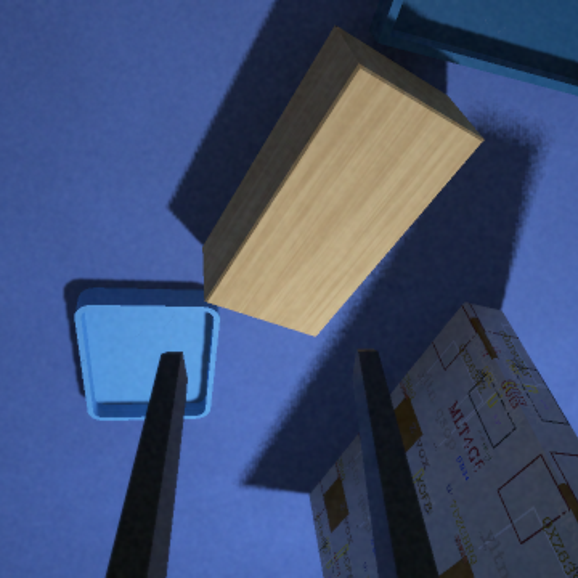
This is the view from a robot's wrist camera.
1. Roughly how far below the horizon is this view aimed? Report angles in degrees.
47°
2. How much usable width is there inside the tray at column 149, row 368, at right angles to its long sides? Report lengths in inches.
2.4 inches
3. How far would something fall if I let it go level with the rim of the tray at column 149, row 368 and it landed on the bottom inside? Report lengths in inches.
0.4 inches
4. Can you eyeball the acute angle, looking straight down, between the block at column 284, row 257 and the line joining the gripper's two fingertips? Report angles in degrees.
60°
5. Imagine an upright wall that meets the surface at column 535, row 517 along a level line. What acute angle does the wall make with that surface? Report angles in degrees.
0°
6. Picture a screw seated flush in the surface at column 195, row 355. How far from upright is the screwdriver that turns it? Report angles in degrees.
0°
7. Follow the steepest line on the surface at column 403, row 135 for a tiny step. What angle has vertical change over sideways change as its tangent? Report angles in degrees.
0°
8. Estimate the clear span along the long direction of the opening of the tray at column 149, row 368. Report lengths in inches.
3.3 inches
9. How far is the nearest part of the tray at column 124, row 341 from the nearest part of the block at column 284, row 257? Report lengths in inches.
1.0 inches
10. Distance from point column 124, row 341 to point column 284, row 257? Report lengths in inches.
4.5 inches
